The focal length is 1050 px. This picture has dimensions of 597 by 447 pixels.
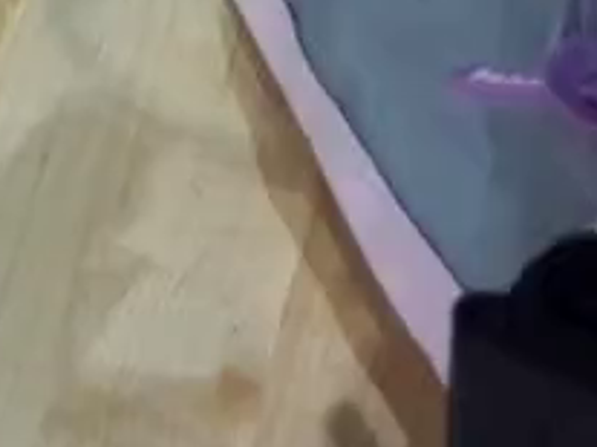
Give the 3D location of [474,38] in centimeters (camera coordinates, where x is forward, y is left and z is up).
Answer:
(21.1, -3.6, 3.8)

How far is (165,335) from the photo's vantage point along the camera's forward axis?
25.3cm

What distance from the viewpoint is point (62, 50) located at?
0.29 metres

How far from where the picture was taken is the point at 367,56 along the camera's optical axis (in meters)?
0.23

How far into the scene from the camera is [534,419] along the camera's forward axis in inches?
5.52

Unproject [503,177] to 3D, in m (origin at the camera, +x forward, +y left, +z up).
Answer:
(0.202, -0.040, 0.009)

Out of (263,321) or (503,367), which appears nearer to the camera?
(503,367)

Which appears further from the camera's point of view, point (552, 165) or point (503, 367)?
point (552, 165)

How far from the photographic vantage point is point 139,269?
26.2 centimetres

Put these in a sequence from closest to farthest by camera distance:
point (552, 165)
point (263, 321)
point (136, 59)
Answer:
point (552, 165) → point (263, 321) → point (136, 59)

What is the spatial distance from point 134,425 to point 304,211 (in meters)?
0.07

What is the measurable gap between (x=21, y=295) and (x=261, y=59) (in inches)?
3.61

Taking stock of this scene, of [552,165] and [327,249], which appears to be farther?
[327,249]

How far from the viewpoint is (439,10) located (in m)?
0.22

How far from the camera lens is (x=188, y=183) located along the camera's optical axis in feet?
0.90

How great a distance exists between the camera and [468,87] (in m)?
0.21

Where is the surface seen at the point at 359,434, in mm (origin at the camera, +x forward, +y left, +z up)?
(242, -14, -48)

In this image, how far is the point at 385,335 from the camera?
0.26 meters

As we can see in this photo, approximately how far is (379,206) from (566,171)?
1.81 inches

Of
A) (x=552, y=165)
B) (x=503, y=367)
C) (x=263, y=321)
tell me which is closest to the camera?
(x=503, y=367)

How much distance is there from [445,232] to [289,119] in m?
0.09
